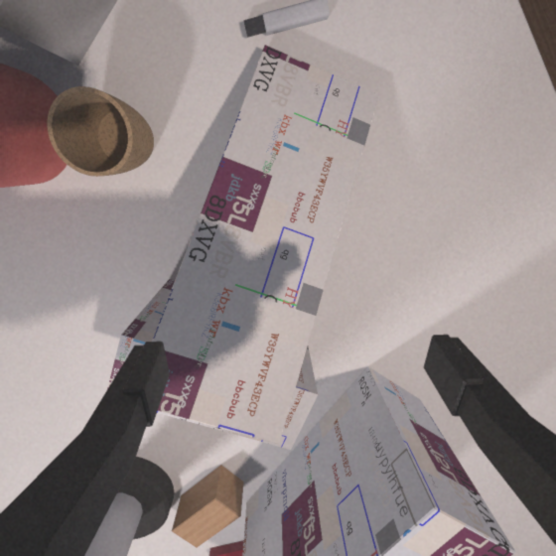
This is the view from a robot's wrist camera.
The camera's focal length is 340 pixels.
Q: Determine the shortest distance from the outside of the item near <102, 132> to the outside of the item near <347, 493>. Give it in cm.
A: About 23.7 centimetres
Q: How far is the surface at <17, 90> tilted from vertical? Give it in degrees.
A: About 0 degrees
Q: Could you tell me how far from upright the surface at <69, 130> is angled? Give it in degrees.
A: About 2 degrees
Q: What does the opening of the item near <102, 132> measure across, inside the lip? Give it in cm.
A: About 4.1 centimetres
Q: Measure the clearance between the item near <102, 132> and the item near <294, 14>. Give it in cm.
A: About 8.2 centimetres
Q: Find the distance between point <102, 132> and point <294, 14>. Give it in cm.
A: About 14.3 centimetres
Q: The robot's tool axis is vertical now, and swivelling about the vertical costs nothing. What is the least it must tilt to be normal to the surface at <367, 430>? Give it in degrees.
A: About 90 degrees
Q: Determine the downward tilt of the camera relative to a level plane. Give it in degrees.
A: About 71 degrees
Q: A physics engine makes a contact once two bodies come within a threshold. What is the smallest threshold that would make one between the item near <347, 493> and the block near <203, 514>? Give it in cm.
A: About 1.8 centimetres
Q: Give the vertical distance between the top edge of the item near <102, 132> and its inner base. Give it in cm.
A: About 4.6 centimetres
